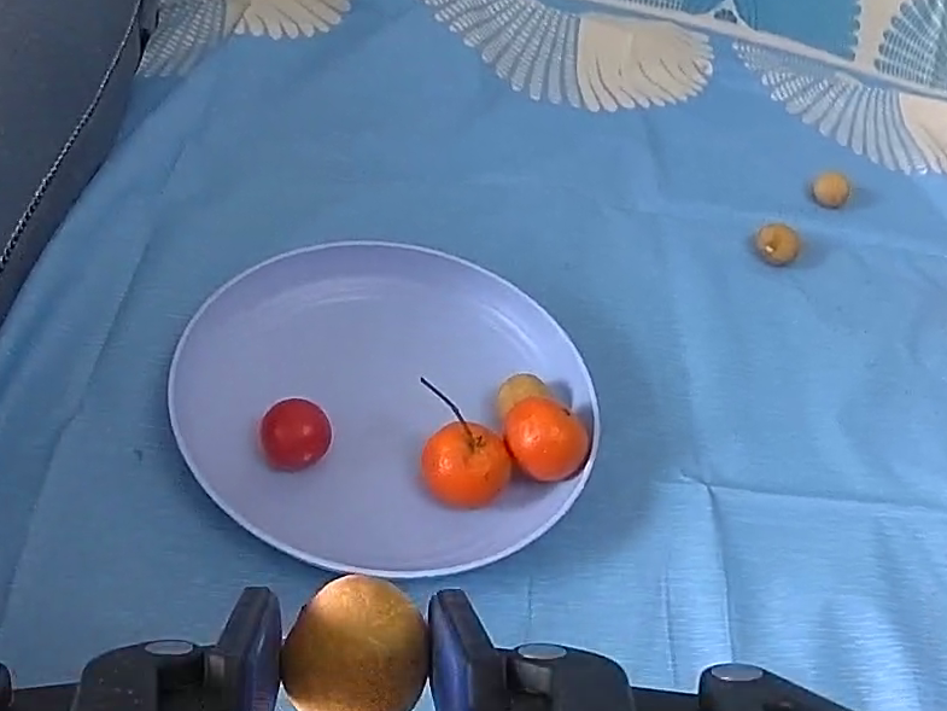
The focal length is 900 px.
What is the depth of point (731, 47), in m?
0.684
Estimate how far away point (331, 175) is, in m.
0.539
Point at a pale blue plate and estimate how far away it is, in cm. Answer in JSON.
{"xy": [264, 312], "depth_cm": 44.7}
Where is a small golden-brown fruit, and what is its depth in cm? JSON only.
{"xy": [355, 656], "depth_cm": 12.8}
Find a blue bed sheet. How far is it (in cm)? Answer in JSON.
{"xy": [747, 456], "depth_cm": 42.6}
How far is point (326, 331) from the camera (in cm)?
44.8
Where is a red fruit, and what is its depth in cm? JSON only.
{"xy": [294, 432], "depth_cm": 38.7}
